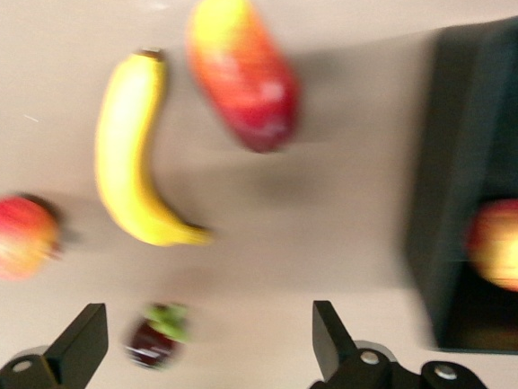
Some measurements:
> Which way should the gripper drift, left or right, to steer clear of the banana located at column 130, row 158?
right
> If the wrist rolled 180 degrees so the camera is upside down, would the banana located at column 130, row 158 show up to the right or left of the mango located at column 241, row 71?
right
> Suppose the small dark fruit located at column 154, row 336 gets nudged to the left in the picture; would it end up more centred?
no
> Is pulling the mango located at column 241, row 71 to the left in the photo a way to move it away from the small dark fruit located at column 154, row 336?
no
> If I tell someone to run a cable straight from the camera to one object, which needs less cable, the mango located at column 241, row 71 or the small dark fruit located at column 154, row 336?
the mango
